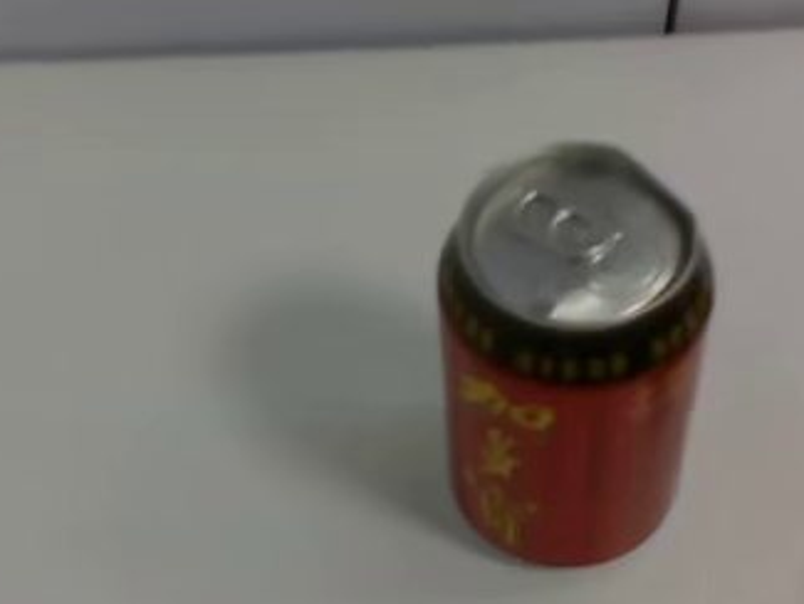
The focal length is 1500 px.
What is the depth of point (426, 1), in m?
0.565
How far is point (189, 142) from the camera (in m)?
0.540
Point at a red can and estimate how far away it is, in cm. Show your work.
Pixel: (575, 266)
Opposite edges: (446, 355), (698, 355)
Size in the image = 698 - 446 = 252 px
True size ≈ 5.8 cm
Depth = focal length · true size / size in the image = 1500 · 5.8 / 252 = 34.5 cm
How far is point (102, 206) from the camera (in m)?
0.520
